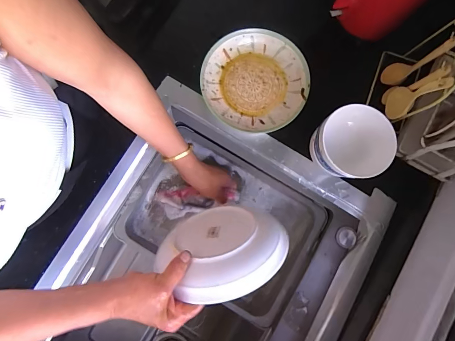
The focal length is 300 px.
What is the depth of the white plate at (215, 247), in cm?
44.0
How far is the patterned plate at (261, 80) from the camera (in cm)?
59.1
